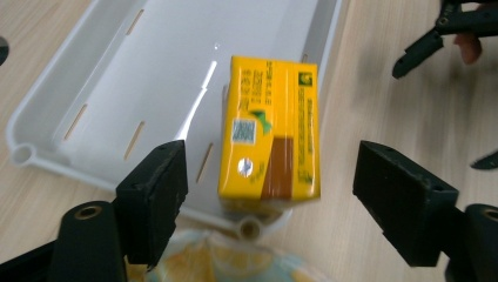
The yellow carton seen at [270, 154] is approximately 0.039 metres in width.
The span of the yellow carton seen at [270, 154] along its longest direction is 0.064 metres.
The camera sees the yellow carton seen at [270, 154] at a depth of 0.102 metres.
